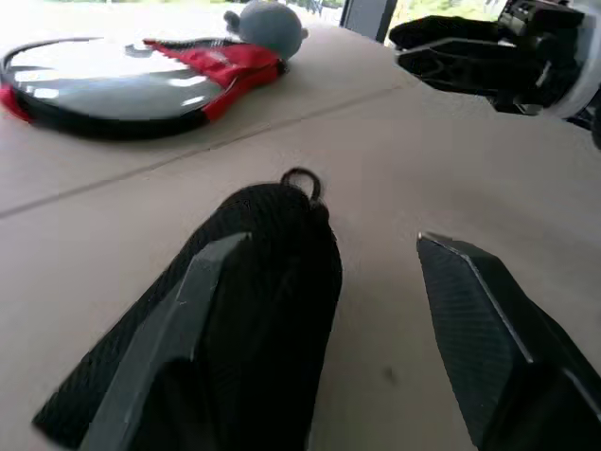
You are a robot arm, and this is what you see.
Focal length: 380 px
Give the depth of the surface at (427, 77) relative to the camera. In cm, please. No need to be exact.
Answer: Estimated at 24cm.
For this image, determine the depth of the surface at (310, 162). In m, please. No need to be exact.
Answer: The surface at (310, 162) sits about 0.30m away.
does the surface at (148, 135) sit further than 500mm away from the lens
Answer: no
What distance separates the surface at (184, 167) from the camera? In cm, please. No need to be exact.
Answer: 27cm or so.
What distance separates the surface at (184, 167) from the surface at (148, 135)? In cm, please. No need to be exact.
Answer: That's roughly 4cm.
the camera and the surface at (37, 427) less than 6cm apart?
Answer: no
